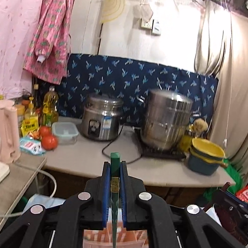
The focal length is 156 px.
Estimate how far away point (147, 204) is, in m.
0.07
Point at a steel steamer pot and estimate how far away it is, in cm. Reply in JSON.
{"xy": [167, 118], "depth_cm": 77.6}
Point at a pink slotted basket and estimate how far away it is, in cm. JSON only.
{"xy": [99, 244], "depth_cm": 25.3}
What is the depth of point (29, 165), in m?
0.56
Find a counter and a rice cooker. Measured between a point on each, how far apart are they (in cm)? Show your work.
Counter: at (89, 158), depth ~ 75.9 cm
Rice cooker: at (101, 120), depth ~ 88.2 cm
Offset in the image plane ~ 20.2 cm
Depth offset = 88.2 - 75.9 = 12.3 cm
Straight-line distance = sqrt(offset in the image plane**2 + depth offset**2) = sqrt(20.2**2 + 12.3**2) = 23.7 cm
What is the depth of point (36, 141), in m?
0.72
